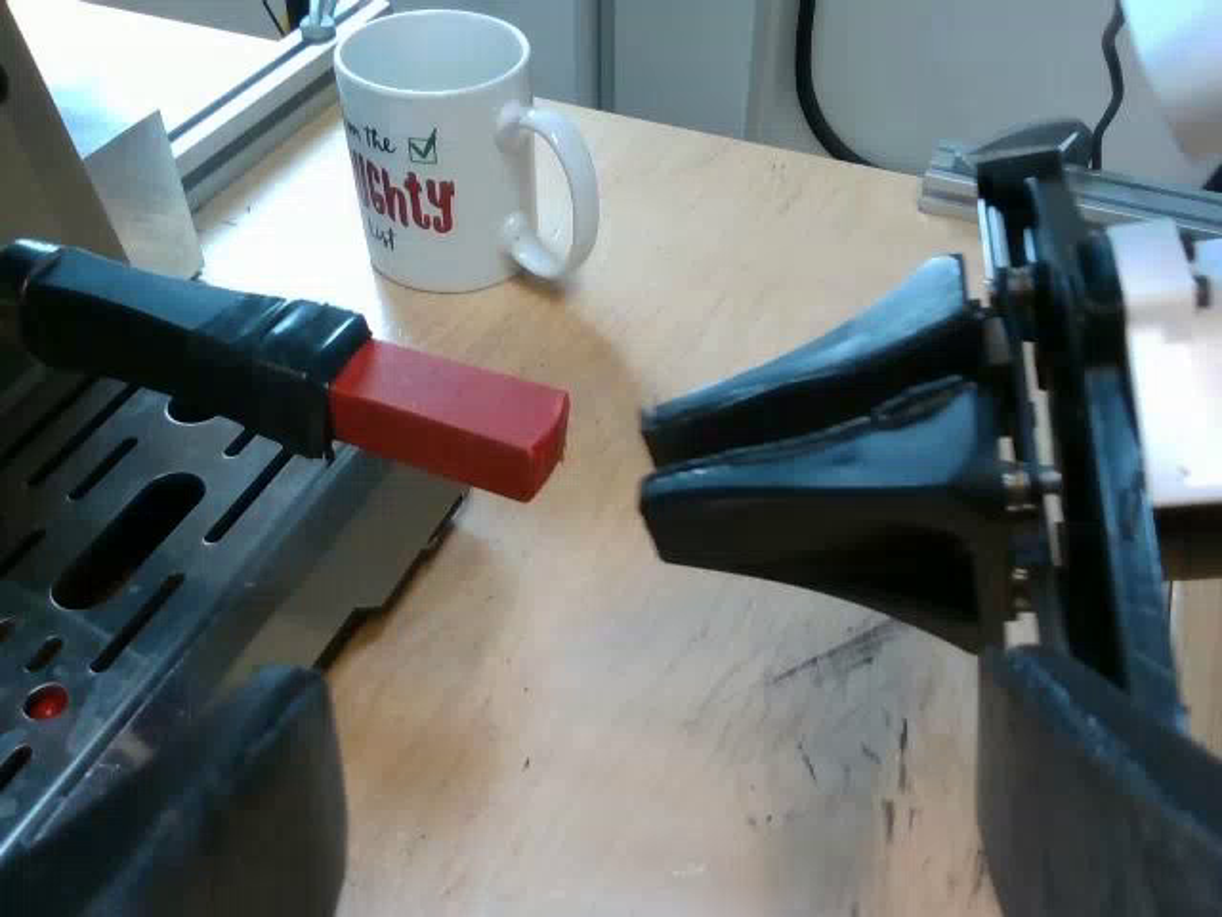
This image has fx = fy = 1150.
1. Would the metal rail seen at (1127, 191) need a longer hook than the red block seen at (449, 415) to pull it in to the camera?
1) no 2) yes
2) yes
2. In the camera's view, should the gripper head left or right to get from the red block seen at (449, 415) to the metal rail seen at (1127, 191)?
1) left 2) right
2) right
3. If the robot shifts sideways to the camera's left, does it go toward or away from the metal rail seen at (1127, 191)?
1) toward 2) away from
2) away from
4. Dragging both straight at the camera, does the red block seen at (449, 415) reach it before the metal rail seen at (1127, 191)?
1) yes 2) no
1) yes
